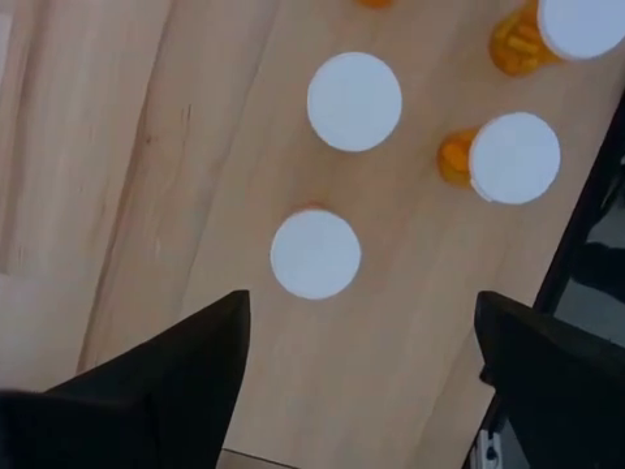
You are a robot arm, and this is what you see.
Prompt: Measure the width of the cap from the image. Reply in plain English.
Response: I'd say 46 mm.

